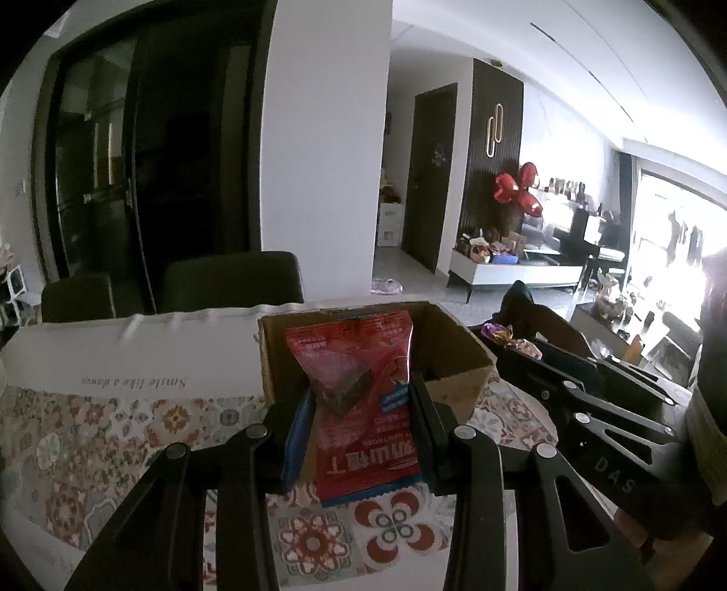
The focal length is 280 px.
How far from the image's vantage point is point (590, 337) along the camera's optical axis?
4.663ft

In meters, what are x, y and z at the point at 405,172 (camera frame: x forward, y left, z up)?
(3.269, -0.593, 1.764)

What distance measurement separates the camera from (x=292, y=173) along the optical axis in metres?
1.168

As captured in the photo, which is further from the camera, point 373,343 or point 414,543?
point 414,543

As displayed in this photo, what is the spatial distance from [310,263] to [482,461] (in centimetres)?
141.8

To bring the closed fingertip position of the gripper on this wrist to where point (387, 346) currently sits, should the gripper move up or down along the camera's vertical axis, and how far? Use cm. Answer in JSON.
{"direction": "up", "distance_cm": 2.0}

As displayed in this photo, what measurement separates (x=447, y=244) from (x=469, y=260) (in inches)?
18.12

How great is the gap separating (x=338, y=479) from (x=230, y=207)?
58.14 inches

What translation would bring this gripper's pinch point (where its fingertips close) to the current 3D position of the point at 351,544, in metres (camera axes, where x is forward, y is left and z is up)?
(0.084, 0.008, -0.212)

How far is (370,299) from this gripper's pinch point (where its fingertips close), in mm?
592

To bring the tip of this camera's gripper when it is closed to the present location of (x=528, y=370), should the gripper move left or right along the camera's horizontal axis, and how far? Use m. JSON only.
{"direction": "right", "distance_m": 0.086}

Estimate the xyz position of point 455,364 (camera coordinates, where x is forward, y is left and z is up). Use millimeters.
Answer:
(336, -120, -71)

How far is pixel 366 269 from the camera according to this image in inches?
60.60

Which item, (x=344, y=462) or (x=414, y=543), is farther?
(x=414, y=543)

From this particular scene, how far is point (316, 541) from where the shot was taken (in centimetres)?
21.5

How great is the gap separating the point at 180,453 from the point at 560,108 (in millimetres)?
3840

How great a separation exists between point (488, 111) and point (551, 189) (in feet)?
3.839

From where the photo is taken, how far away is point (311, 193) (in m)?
1.245

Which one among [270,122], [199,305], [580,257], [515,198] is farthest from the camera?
[580,257]

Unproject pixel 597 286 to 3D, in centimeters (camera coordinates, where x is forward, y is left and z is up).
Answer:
(293.5, -341.4, 32.8)

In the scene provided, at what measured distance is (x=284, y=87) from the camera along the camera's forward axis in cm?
93.6

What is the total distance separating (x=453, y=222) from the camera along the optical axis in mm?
2488

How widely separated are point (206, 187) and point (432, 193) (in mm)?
2349

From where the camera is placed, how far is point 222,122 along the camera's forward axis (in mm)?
1057

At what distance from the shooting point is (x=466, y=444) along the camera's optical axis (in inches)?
2.72

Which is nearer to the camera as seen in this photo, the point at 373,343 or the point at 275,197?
the point at 373,343

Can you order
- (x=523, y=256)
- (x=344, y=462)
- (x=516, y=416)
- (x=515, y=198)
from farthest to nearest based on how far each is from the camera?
(x=523, y=256) → (x=515, y=198) → (x=516, y=416) → (x=344, y=462)
